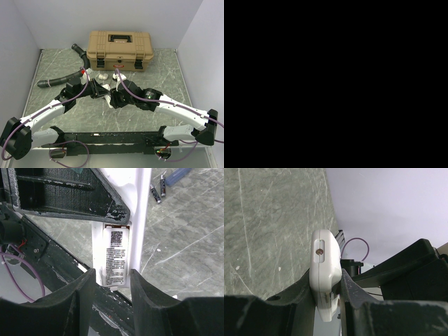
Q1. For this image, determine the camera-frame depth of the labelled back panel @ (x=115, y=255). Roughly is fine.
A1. It's roughly 6 inches from the lens.

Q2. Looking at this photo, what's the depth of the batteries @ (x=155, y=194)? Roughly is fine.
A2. About 12 inches from the camera.

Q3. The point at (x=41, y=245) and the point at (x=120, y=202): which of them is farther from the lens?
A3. The point at (x=41, y=245) is further.

